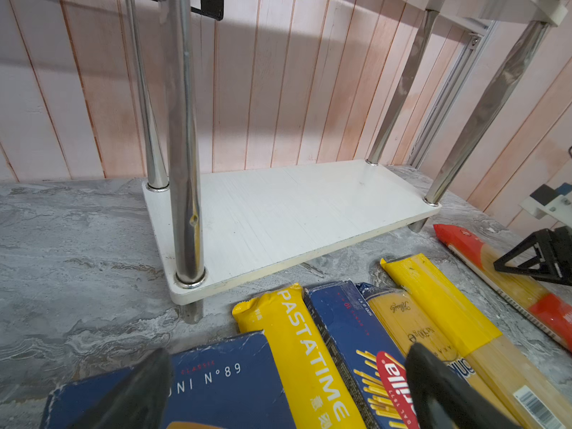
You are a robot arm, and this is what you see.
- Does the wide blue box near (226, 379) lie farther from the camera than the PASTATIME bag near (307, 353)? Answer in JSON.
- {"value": false}
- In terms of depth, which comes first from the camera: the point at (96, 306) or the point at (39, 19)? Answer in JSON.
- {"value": "point at (96, 306)"}
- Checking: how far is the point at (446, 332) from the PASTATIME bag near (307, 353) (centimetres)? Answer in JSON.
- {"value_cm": 19.9}
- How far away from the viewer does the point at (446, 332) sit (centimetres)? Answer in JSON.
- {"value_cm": 30.1}
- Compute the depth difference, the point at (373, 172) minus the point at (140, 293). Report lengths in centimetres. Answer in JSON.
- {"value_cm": 24.7}
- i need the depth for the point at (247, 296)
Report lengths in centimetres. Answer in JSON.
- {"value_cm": 30.4}
